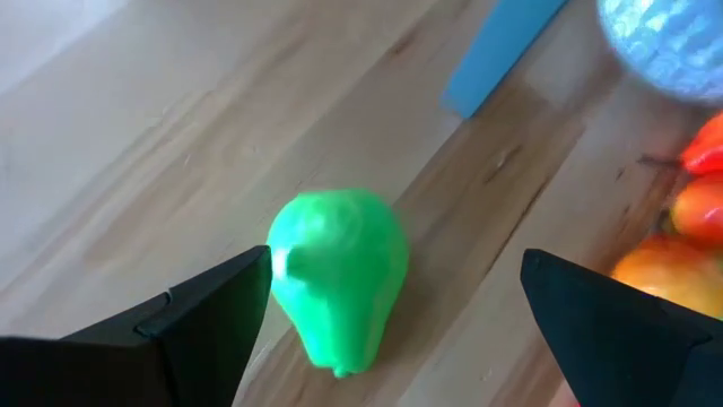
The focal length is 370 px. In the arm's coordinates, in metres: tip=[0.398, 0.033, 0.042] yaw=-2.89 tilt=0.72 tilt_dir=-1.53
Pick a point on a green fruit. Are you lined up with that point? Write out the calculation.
Green fruit: at (337, 277)
Spot straight below the gripper: (390, 275)
Gap right in the image ≈ -0.018 m
Gap up in the image ≈ -0.001 m
Image right, in the arm's axes = (cos(yaw), sin(yaw)) = (cos(-2.89), sin(-2.89)) = (-0.969, -0.249)
Image up, in the arm's axes = (-sin(yaw), cos(yaw)) = (0.249, -0.969)
Move = gap right × image right + gap up × image up = -0.018 × (-0.969, -0.249) + (-0.001) × (0.249, -0.969) = (0.017, 0.005) m
Target = tip + move = (0.398, 0.033) + (0.017, 0.005) = (0.415, 0.038) m
Length of the move = √(0.017² + 0.005²) = 0.018 m
Lined up (within 0.02 m)? 0.018 < 0.02, so yes
